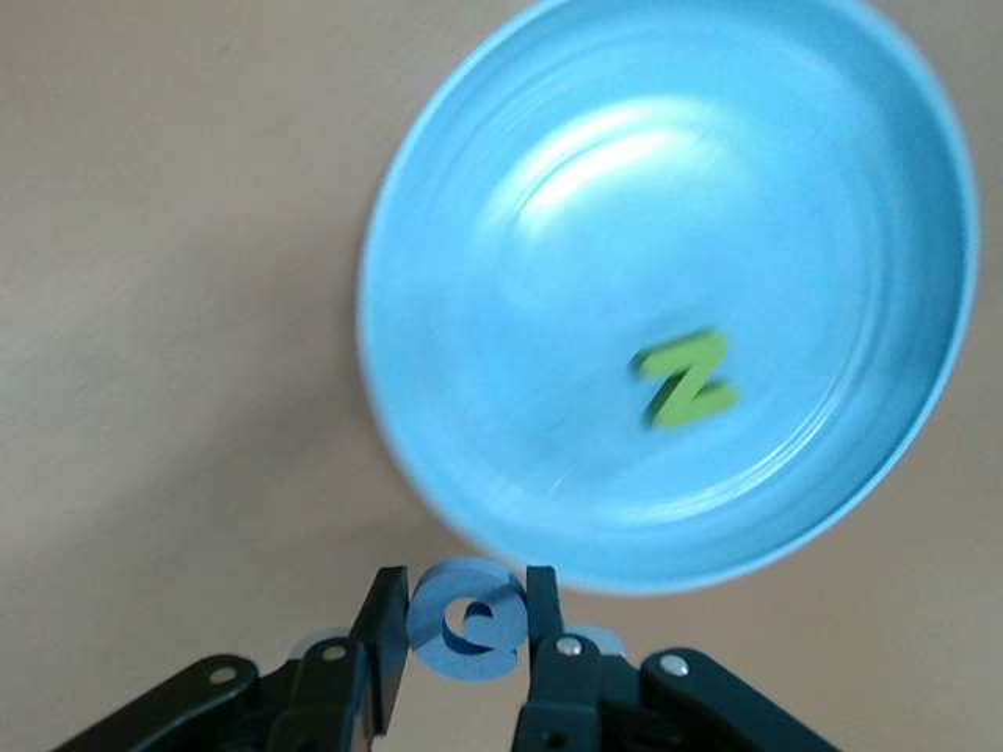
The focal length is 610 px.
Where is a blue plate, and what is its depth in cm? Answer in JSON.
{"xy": [666, 282], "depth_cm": 20.8}
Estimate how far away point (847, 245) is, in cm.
20.8
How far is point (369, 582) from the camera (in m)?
0.236
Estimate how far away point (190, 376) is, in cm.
20.6
